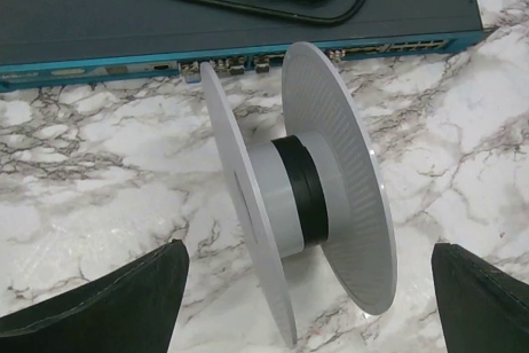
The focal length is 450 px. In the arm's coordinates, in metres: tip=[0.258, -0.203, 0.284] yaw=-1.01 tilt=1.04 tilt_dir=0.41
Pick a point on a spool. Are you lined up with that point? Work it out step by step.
Spool: pixel (307, 188)
Where the gripper would land if lowered vertically: (280, 259)
Gap right in the picture ≈ 0.022 m
Gap up in the picture ≈ 0.045 m
Picture right, in the arm's axes = (cos(yaw), sin(yaw)) = (cos(-1.01), sin(-1.01)) = (0.532, -0.847)
Picture up, in the arm's axes = (-sin(yaw), cos(yaw)) = (0.847, 0.532)
Move = gap right * picture right + gap up * picture up = 0.022 * (0.532, -0.847) + 0.045 * (0.847, 0.532) = (0.050, 0.005) m
Target = tip + move = (0.258, -0.203) + (0.050, 0.005) = (0.308, -0.198) m
Distance to move = sqrt(0.050^2 + 0.005^2) = 0.050 m
Lined up (within 0.02 m)? 0.050 >= 0.02, so no
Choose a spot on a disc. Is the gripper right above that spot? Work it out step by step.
Disc: pixel (317, 99)
Where the gripper would land if lowered vertically: (280, 259)
Gap right in the picture ≈ 0.026 m
Gap up in the picture ≈ 0.100 m
Picture right, in the arm's axes = (cos(yaw), sin(yaw)) = (cos(-1.01), sin(-1.01)) = (0.532, -0.847)
Picture up, in the arm's axes = (-sin(yaw), cos(yaw)) = (0.847, 0.532)
Move = gap right * picture right + gap up * picture up = 0.026 * (0.532, -0.847) + 0.100 * (0.847, 0.532) = (0.099, 0.031) m
Target = tip + move = (0.258, -0.203) + (0.099, 0.031) = (0.357, -0.172) m
Distance to move = sqrt(0.099^2 + 0.031^2) = 0.104 m
Lined up (within 0.02 m)? 0.104 >= 0.02, so no
